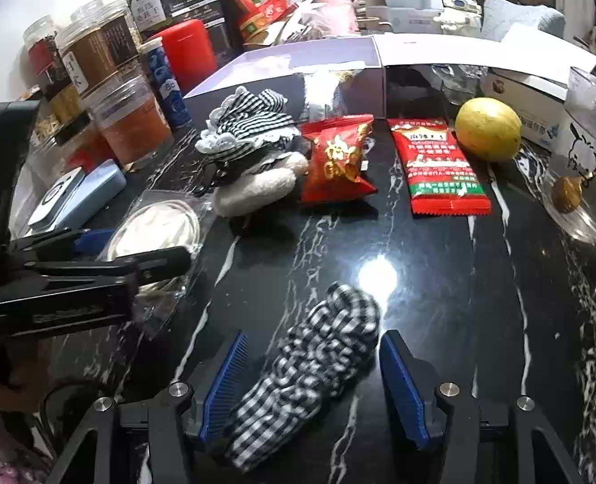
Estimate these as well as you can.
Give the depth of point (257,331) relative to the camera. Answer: Looks like 13.9 cm.
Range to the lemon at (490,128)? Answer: It's 15.7 cm away.
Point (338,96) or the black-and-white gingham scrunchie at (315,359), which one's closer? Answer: The black-and-white gingham scrunchie at (315,359) is closer.
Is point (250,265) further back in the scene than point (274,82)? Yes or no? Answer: no
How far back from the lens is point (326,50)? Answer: It's roughly 37.8 cm from the lens.
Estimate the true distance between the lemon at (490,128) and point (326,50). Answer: Looks like 33.6 cm.
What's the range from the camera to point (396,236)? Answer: About 16.0 cm from the camera.
